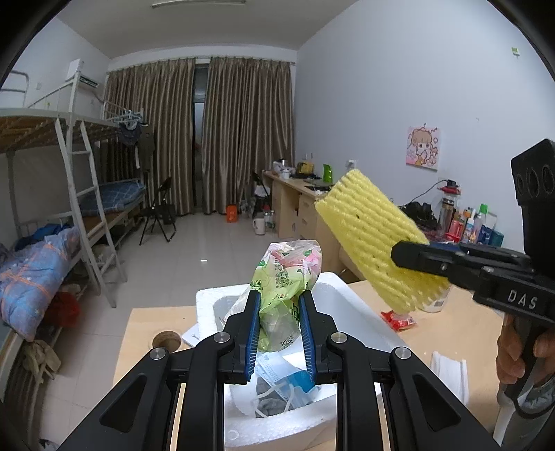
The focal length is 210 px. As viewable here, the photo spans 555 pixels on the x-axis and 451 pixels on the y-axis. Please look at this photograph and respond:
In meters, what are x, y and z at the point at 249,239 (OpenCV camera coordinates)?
(-0.353, -0.020, 2.567)

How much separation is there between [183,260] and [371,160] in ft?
6.678

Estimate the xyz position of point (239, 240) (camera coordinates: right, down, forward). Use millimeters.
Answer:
(-473, -4, 2527)

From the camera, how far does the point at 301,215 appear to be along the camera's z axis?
1934 millimetres

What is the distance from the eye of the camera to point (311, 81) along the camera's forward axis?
2.454 meters

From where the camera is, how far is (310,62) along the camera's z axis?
2341 millimetres

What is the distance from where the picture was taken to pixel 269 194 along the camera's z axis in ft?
9.581

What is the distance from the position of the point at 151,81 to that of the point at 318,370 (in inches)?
153.90

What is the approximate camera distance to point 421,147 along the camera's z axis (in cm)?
113.6

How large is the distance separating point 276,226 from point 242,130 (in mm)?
1677

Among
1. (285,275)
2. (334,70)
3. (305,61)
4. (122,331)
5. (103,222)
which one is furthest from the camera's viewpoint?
(305,61)

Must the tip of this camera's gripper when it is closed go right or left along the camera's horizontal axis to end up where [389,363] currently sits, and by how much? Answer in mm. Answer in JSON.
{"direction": "right", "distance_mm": 43}

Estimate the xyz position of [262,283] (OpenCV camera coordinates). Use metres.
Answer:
(-0.009, 0.023, 0.117)

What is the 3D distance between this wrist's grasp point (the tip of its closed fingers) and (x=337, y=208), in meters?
0.068

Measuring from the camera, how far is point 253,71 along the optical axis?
2.646m

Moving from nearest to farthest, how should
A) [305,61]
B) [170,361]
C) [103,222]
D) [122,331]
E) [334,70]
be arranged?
[170,361] < [122,331] < [103,222] < [334,70] < [305,61]

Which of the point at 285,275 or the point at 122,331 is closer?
the point at 285,275

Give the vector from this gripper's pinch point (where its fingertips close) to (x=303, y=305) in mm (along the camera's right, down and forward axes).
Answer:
(13, -3, -27)

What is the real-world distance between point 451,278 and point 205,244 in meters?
2.481

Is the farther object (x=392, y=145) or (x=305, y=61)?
(x=305, y=61)

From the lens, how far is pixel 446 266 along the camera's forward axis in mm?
96

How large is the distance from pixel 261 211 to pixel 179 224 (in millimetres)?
1241

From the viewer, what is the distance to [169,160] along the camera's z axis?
2874 mm

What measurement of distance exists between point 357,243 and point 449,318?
1.592 ft

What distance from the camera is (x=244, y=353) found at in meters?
0.074

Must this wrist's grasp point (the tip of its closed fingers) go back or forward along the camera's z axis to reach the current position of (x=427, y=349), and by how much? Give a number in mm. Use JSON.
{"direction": "forward", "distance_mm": 178}

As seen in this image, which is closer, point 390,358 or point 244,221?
point 390,358
